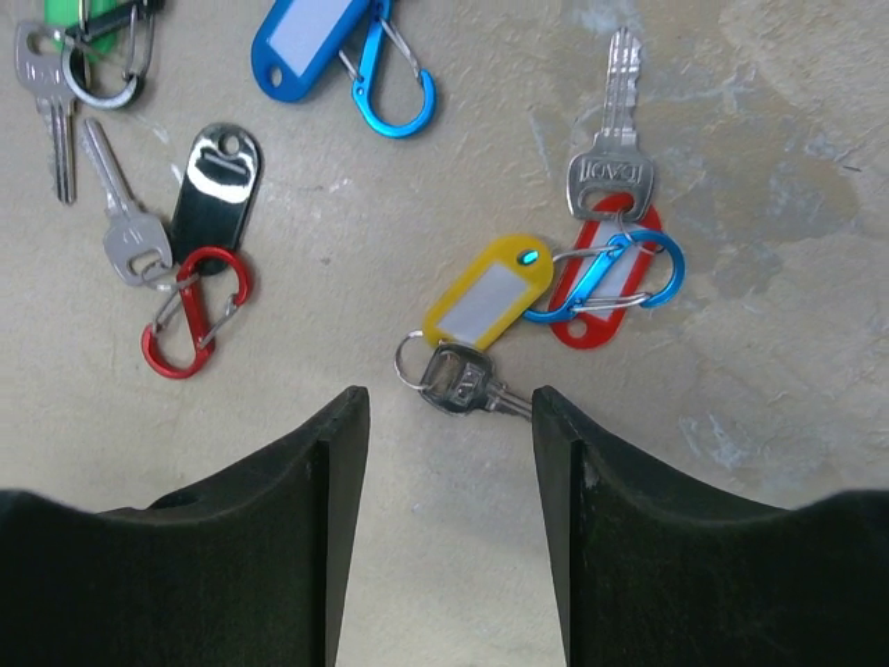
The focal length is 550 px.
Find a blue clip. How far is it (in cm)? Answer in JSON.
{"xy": [381, 27], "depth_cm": 15.2}
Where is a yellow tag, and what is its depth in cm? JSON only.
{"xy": [510, 274], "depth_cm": 16.1}
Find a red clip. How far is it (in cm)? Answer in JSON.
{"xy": [189, 292], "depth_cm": 17.5}
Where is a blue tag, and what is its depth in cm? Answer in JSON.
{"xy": [300, 35], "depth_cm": 15.2}
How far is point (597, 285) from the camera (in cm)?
16.3
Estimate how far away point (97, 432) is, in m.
0.198
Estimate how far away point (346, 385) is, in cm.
18.4
